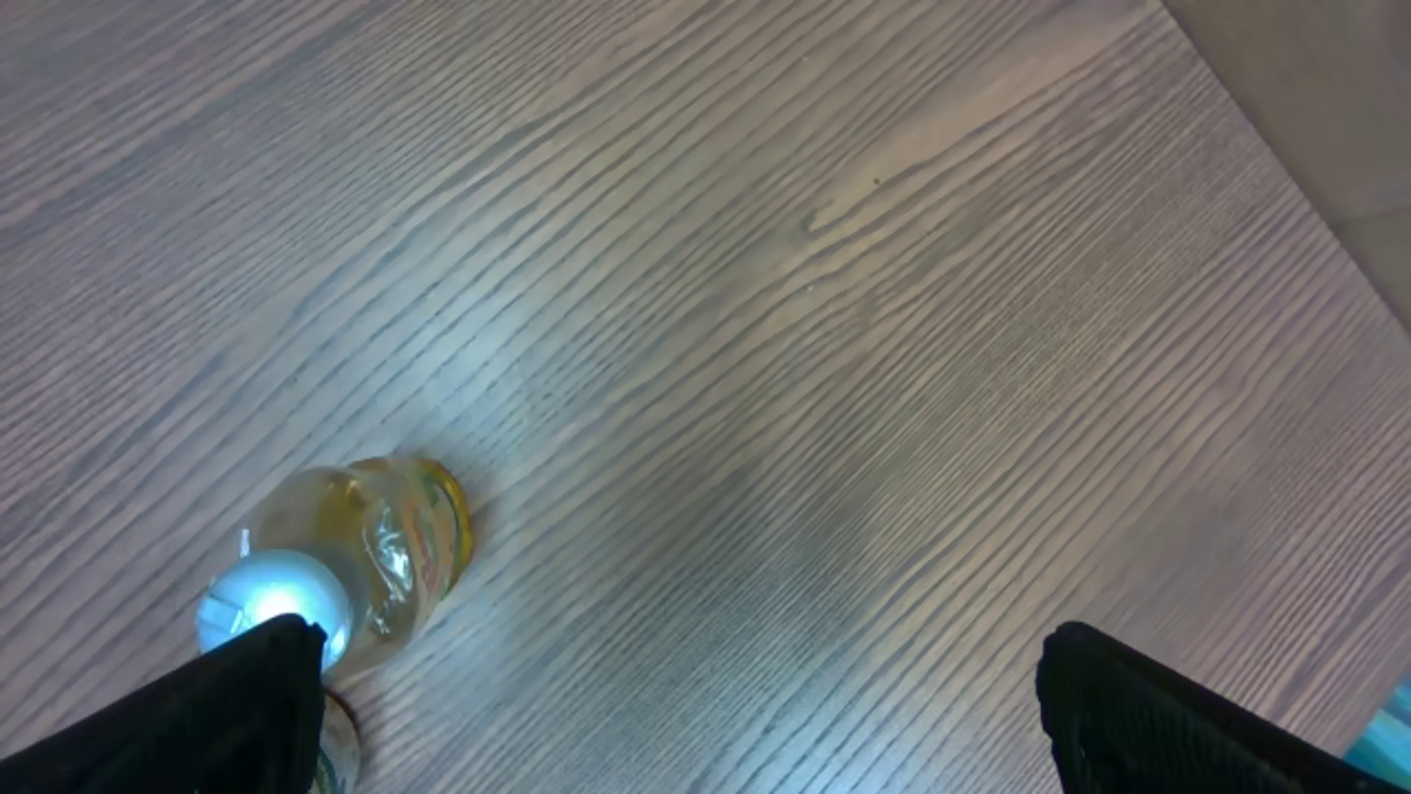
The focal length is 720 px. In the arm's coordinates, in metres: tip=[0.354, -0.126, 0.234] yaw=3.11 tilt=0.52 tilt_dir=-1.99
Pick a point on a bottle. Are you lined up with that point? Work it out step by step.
Bottle: at (356, 537)
Spot straight below the gripper: (592, 495)
Error right in the image ≈ -0.070 m
Error up in the image ≈ 0.001 m
Image right, in the arm's axes = (cos(yaw), sin(yaw)) = (cos(3.11), sin(3.11)) = (-1.000, 0.032)
Image up, in the arm's axes = (-sin(yaw), cos(yaw)) = (-0.032, -1.000)
Move = error right × image right + error up × image up = -0.070 × (-1.000, 0.032) + 0.001 × (-0.032, -1.000) = (0.070, -0.003) m
Goal = tip + move = (0.354, -0.126) + (0.070, -0.003) = (0.424, -0.129) m
Length of the move = √(0.070² + (-0.003)²) = 0.070 m
Lined up (within 0.02 m)? 0.070 ≥ 0.02, so no
